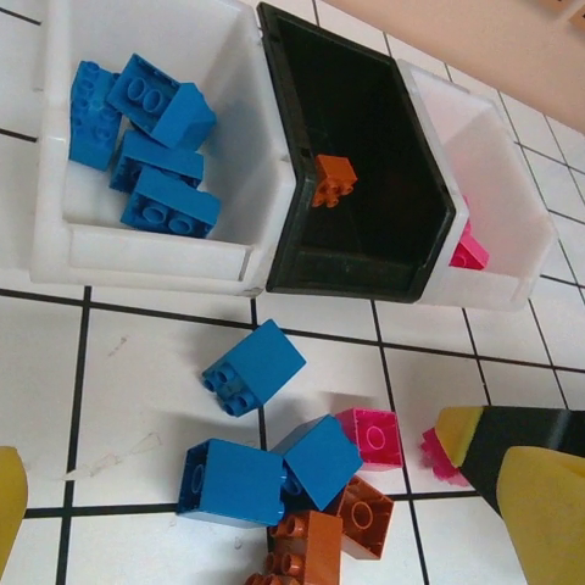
- Reading the objects left to right like words in a sentence, does the pink lego at pixel [430, 456] come before or after the blue lego at pixel [262, 362]?
- after
- Which way, right or left in the image, would the pink lego at pixel [430, 456] be shoved if the blue lego at pixel [262, 362] were pushed straight into it?
- right
- If the robot must leave behind whichever item appears nearer the top of the photo, which of the pink lego at pixel [430, 456] or the blue lego at pixel [262, 362] does it take?
- the pink lego
